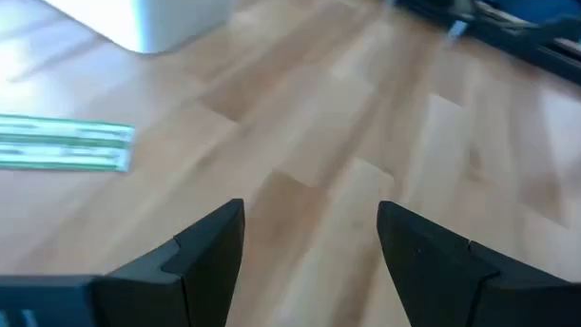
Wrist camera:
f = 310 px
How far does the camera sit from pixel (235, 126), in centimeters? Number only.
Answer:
22.8
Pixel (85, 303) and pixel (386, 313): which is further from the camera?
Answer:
pixel (386, 313)
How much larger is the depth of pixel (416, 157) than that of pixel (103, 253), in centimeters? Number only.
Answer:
10.3
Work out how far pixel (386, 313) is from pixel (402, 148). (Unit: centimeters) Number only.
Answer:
13.7
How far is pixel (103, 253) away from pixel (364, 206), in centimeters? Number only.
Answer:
15.6
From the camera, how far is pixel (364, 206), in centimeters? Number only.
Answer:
21.1
